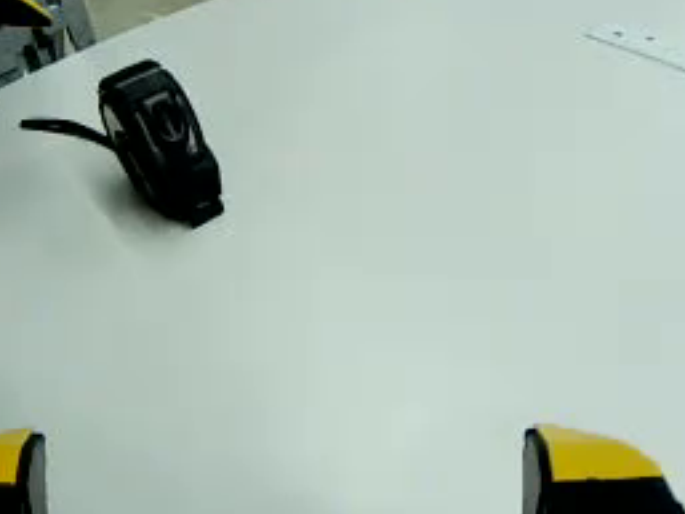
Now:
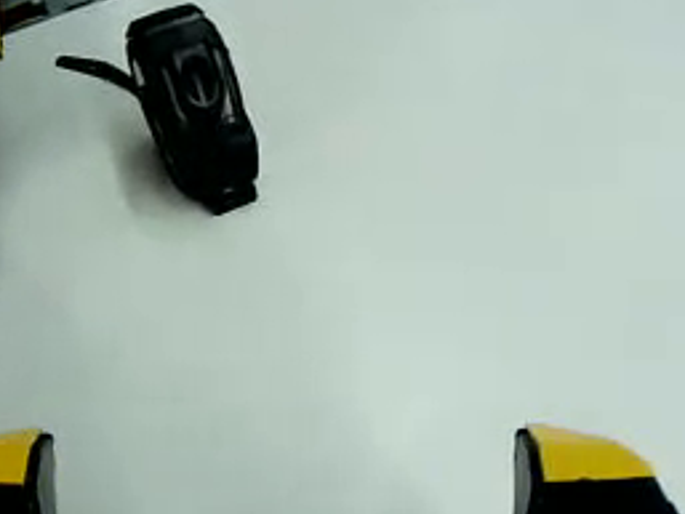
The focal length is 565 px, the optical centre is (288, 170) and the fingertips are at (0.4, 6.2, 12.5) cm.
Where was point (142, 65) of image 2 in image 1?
[116, 113]
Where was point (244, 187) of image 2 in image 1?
[213, 202]
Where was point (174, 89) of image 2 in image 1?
[148, 129]
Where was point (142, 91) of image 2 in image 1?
[115, 136]
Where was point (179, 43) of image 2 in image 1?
[148, 92]
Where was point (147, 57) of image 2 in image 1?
[121, 106]
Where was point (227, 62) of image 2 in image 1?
[187, 103]
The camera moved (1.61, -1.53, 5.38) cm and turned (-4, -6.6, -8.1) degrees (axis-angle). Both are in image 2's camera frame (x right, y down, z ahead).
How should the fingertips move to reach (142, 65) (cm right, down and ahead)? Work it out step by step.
In image 1: (116, 113)
Lens distortion: small
Without the rotation = (116, 113) rotated by (4, 6.6, 8.1) degrees = (196, 56)
Parallax in x = 196 - 142 = 54 px
Pixels from centre = 196 - 288 = -92 px
Depth = (focal length * move right - pixels from centre * move ahead) / parallax = (565 * 1.61 - (-92) * 5.38) / 54 = (909.65 - (-494.96)) / 54 = 1404.61 / 54 = 26.0 cm
Right of the camera ≈ -6.9 cm
Down from the camera ≈ -5.0 cm
From the fingertips = (right, down, depth) - fingertips = (-6.9, -5.0, 26.0) - (0.4, 6.2, 12.5) = (-7.3, -11.2, 13.5) cm
Between the fingers? no
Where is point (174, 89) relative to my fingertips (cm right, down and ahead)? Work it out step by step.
In image 1: (148, 129)
Lens distortion: small
Without the rotation = (148, 129) rotated by (4, 6.6, 8.1) degrees = (224, 76)
Parallax in x = 224 - 174 = 50 px
Pixels from centre = 224 - 288 = -64 px
Depth = (focal length * move right - pixels from centre * move ahead) / parallax = (565 * 1.61 - (-64) * 5.38) / 50 = (909.65 - (-344.32)) / 50 = 1253.97 / 50 = 25.1 cm
Right of the camera = (x - centre x) * depth / focal length = (174 - 288) * 25.1 / 565 = -5.1 cm
Down from the camera = (y - centre y) * depth / focal length = (89 - 170) * 25.1 / 565 = -3.6 cm
From the fingertips = (right, down, depth) - fingertips = (-5.1, -3.6, 25.1) - (0.4, 6.2, 12.5) = (-5.5, -9.8, 12.6) cm
Between the fingers? no
